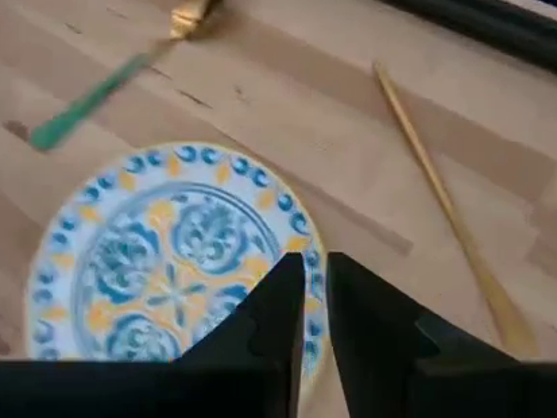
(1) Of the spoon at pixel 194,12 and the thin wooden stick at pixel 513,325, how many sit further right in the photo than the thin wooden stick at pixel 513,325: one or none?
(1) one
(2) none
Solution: 2
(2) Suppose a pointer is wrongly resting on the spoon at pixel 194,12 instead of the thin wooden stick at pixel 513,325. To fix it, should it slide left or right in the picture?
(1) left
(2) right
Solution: 2
